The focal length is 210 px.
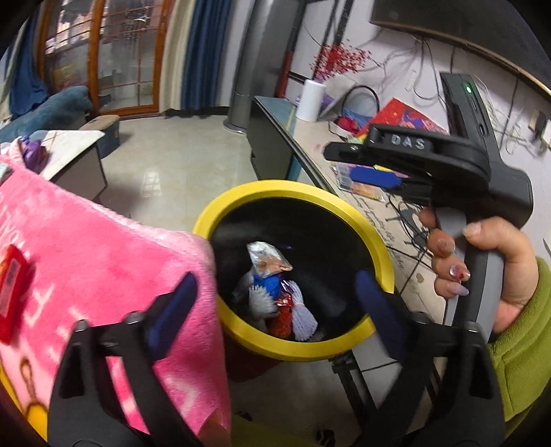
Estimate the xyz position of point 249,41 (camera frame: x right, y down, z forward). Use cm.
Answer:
(-19.4, -135.6, 118.7)

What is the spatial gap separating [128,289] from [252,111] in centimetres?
122.9

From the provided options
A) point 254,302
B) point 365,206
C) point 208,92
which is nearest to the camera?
point 254,302

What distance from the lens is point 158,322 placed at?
0.068m

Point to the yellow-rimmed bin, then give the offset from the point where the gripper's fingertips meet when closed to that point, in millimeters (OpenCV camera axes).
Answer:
[375,240], offset (154, -1, 169)

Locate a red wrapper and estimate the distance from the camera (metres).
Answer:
(283, 317), 0.397 metres

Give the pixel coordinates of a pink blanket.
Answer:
[86, 261]

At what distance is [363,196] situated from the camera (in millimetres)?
540

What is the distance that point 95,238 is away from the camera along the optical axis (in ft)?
0.477

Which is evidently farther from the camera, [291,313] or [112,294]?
[291,313]

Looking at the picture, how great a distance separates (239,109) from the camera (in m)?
1.571

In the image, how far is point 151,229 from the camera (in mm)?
177

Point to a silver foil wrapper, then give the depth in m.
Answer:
(267,256), 0.380 m

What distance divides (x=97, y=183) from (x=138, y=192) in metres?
0.312

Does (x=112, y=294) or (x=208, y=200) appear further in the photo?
(x=208, y=200)

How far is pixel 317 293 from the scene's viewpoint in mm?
417

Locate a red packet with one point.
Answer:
(10, 281)

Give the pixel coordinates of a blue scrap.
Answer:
(269, 283)

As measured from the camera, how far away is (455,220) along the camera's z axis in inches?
4.41

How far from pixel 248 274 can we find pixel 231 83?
193.2 centimetres

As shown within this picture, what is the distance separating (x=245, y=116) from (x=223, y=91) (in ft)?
1.549

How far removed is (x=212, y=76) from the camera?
153.5 centimetres

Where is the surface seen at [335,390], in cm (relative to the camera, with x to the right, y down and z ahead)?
(21.4, 61.3, 55.2)
